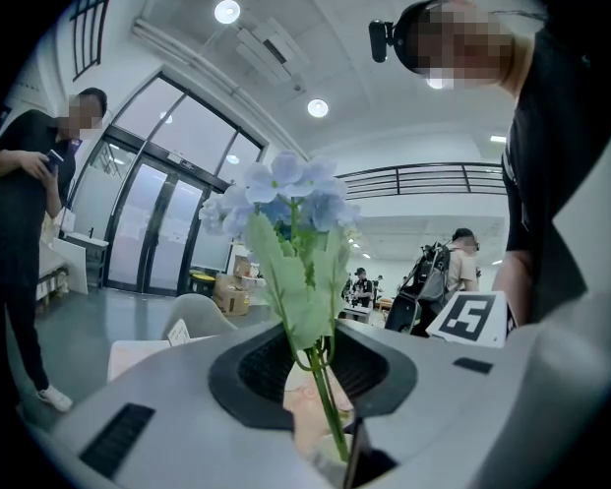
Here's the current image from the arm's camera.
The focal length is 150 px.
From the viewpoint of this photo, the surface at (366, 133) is 350 cm away.
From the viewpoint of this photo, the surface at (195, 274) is 276 cm away.
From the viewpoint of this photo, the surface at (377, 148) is 342 cm away.
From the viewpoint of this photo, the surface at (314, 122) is 376 cm away.
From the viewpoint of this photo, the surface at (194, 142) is 253 cm away.
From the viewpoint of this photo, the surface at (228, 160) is 332 cm away.
